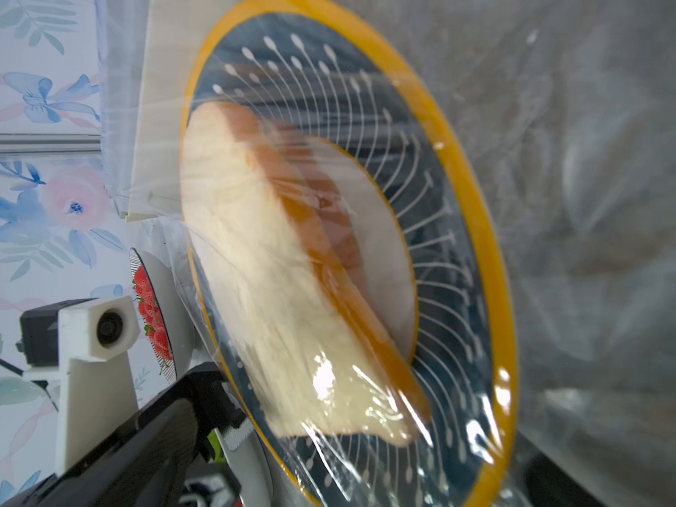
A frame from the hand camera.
A string stretched from the spot at pixel (582,323) to the spot at pixel (172,418) would measure 12 centimetres.
A string stretched from the spot at pixel (194,145) to the spot at pixel (631,257) would measure 15 centimetres.
A string stretched from the spot at pixel (115,310) to the spot at pixel (244,163) would measure 14 centimetres.
In this image, the depth of the spot at pixel (244,163) is roughly 11 centimetres.
Comparing how far the spot at pixel (194,145) and the spot at pixel (618,374) are from the camera, the nearer is the spot at pixel (618,374).
